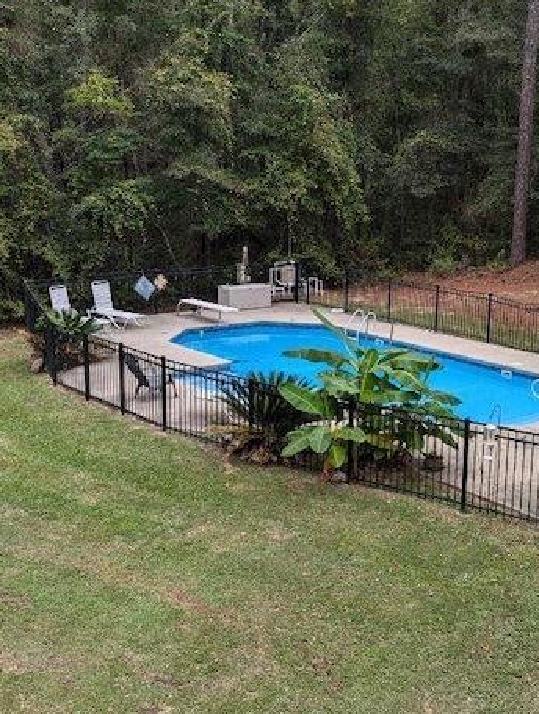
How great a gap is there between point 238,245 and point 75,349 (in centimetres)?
956

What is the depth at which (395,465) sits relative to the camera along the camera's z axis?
8133 millimetres

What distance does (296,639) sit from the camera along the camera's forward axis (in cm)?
531

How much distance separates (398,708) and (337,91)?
64.4 ft

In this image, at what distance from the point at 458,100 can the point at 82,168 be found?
11.8 metres

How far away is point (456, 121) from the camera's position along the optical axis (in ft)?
77.2

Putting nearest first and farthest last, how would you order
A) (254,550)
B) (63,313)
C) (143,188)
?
(254,550) < (63,313) < (143,188)

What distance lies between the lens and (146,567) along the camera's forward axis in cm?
649

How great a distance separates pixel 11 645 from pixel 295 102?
619 inches

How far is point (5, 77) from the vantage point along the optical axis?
1868 centimetres

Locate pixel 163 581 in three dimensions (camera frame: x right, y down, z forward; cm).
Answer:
(-77, 166, 623)

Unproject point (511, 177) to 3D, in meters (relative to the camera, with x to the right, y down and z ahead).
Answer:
(6.68, -4.96, 22.20)

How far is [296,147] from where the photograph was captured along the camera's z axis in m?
19.1

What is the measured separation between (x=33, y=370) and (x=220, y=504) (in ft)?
19.6

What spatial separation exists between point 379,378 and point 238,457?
66.5 inches

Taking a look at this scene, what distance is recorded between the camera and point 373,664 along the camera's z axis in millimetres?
4992

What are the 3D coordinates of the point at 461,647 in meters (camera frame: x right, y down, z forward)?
(1.21, 1.83, 5.13)

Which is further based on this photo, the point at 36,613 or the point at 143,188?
the point at 143,188

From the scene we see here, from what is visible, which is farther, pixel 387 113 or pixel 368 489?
pixel 387 113

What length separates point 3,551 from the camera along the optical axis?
693cm

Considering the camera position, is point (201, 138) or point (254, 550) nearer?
point (254, 550)

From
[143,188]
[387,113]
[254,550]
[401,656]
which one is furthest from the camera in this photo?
[387,113]

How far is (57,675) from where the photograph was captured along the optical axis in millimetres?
5052
